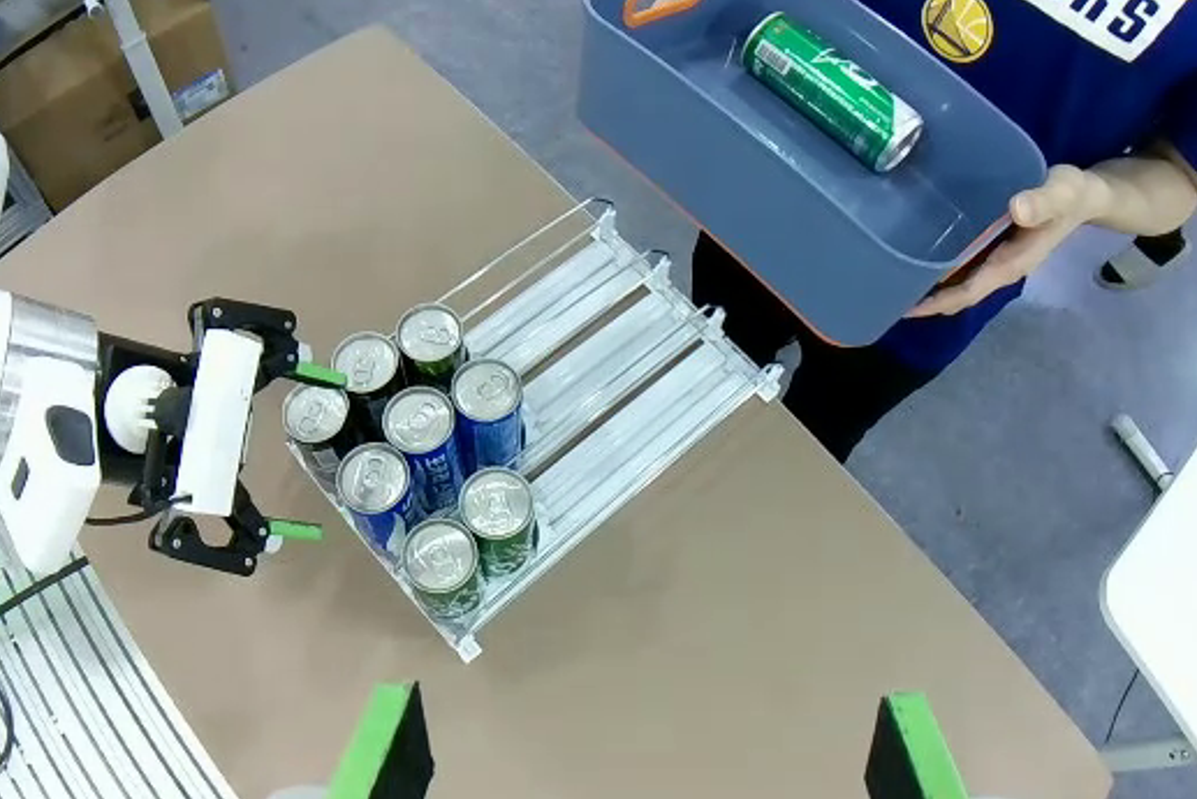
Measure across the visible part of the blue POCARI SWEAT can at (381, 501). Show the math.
Real size ≈ 4.7 cm
Edge pixels: (345, 505), (412, 498)
Size in pixels = √((412 - 345)² + (505 - 498)²) = 67 px
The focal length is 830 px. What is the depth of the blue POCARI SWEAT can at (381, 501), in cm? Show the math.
Depth = focal length × real size / size in pixels = 830 × 4.7 / 67 = 58.2 cm
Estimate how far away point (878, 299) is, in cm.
45.6
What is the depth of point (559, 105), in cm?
198.1
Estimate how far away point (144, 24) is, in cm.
149.3
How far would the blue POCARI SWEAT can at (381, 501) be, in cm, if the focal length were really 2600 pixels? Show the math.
Depth = focal length × real size / size in pixels = 2600 × 4.7 / 67 = 182.4 cm
